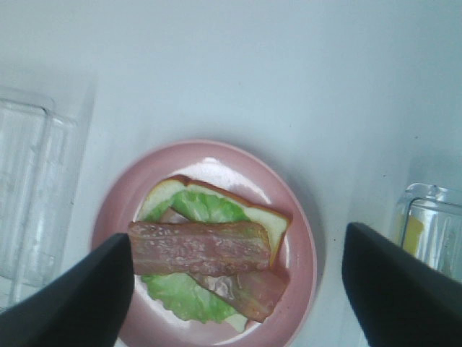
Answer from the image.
| the bacon seen at (224,249) approach-axis distance ahead of gripper | 16 cm. |
